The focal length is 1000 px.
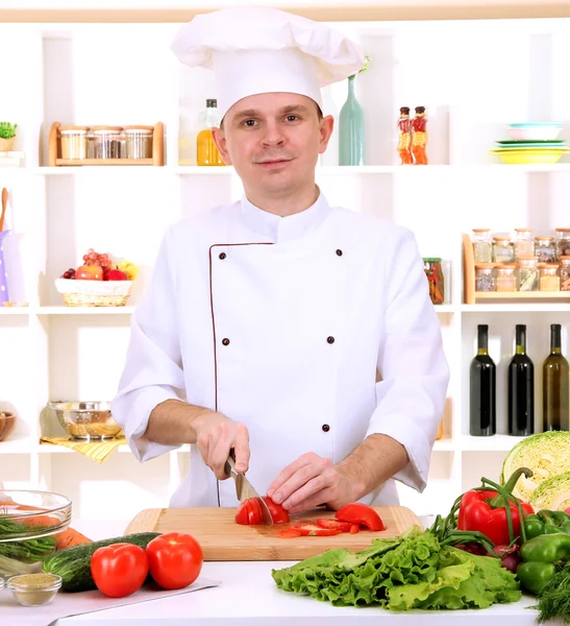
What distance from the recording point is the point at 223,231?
2.25m

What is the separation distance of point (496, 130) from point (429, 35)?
477 millimetres

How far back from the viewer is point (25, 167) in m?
3.93

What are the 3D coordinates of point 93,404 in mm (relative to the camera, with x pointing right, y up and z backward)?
(-769, -366, -4000)

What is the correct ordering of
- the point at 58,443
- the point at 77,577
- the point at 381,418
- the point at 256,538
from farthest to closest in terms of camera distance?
the point at 58,443
the point at 381,418
the point at 256,538
the point at 77,577

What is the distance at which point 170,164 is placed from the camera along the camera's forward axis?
392 cm

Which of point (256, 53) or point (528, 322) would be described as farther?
point (528, 322)

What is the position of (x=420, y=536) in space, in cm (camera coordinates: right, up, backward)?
(18, -30, -135)

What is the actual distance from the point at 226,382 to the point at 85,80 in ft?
7.75

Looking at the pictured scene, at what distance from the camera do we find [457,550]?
53.1 inches

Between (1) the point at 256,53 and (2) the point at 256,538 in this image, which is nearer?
(2) the point at 256,538

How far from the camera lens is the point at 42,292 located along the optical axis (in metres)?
4.06

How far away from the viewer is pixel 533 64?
13.5 feet

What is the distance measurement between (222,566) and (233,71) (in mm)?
1033

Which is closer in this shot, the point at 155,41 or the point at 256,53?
the point at 256,53

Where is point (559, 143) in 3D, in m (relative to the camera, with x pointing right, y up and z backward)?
(1.07, 0.66, -3.88)

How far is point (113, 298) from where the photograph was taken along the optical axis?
3908mm

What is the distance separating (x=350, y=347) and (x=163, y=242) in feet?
1.62

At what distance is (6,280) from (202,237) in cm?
200

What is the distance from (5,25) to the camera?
3.87 meters

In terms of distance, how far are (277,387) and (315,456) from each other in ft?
1.15

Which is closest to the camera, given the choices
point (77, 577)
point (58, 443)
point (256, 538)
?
point (77, 577)

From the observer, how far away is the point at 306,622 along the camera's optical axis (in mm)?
1282
